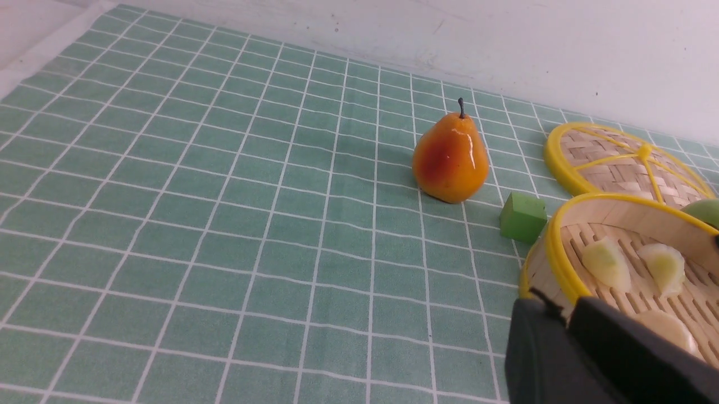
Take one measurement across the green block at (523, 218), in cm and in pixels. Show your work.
Real span ≈ 4.6 cm
Opposite edges: (517, 239), (530, 195)
Span in the image = √((530 - 517)² + (239 - 195)²) = 46 px
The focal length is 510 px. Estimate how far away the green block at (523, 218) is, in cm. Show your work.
Distance from the camera = focal length × real span / span in the image = 510 × 4.6 / 46 = 51.0 cm
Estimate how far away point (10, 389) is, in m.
0.289
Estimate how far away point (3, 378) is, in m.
0.292
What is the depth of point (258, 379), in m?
0.331
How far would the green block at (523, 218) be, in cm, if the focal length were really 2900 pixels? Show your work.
Distance from the camera = focal length × real span / span in the image = 2900 × 4.6 / 46 = 290.0 cm
